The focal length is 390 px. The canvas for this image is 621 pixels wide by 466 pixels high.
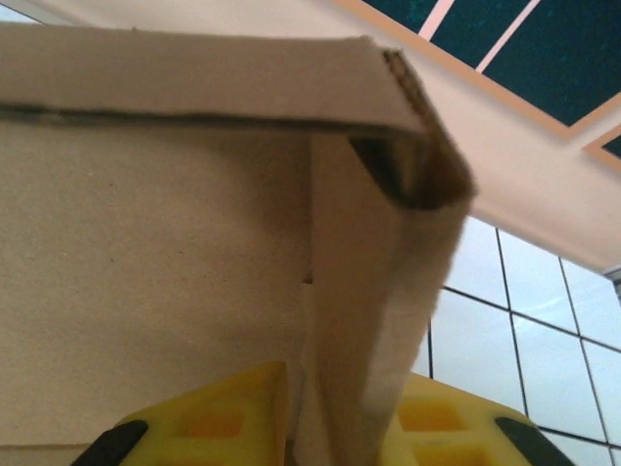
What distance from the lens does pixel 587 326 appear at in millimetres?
413

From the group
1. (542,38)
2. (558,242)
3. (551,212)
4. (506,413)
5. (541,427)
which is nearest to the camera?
(506,413)

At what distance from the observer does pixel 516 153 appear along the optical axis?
374 mm

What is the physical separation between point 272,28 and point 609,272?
0.507 meters

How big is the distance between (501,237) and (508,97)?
154mm

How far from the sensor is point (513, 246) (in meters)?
0.419

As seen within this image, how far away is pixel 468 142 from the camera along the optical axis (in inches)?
14.57

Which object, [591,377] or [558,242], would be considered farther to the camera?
[558,242]

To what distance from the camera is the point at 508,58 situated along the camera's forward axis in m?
0.301

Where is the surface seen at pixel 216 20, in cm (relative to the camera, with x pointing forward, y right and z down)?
(30.2, -7.3, -16.7)

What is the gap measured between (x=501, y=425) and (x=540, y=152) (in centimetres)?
37.9

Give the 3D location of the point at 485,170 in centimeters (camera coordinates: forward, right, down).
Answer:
(39.5, 17.9, -6.4)

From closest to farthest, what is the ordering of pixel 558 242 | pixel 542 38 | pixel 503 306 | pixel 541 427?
pixel 542 38
pixel 541 427
pixel 503 306
pixel 558 242

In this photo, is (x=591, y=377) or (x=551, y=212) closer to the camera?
(x=591, y=377)

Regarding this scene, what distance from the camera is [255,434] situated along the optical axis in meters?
0.060

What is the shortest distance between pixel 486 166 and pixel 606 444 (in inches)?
10.86

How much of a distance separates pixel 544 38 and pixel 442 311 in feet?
0.735

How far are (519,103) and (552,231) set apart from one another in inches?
7.66

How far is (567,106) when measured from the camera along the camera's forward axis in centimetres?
32.9

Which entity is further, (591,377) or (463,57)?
(591,377)

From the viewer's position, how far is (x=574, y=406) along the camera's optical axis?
0.348 metres

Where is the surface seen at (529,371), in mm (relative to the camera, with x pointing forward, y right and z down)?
(343, 196, 124)

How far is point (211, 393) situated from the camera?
74 mm
